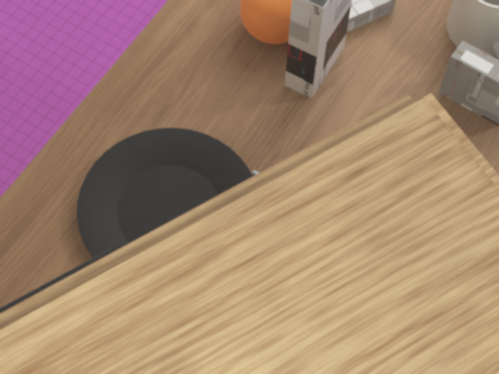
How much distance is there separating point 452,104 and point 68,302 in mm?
738

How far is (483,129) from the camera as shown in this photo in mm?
1176

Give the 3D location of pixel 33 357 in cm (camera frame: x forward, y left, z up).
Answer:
(53.9, 11.4, -9.0)

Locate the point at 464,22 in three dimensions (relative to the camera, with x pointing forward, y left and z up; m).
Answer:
(1.188, -0.250, 0.192)

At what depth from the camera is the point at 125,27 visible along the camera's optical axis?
2.031 meters

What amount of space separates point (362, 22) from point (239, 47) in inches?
6.02

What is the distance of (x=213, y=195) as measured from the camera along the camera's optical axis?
3.697ft

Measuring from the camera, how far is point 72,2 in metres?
2.057

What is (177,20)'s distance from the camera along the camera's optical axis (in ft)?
4.066

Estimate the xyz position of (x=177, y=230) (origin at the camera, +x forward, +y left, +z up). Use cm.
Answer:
(58.3, 4.1, -2.5)

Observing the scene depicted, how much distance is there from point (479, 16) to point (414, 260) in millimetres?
661

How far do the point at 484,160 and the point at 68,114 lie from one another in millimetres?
1428

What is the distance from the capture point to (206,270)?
56.4 centimetres

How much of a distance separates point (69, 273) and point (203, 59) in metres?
0.607

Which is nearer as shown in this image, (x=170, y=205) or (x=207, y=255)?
(x=207, y=255)

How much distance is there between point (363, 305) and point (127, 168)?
61.8 cm

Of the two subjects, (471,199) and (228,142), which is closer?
(471,199)

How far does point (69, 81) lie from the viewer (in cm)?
197.1

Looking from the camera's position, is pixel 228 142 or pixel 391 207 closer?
pixel 391 207

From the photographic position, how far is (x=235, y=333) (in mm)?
547

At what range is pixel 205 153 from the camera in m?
1.143
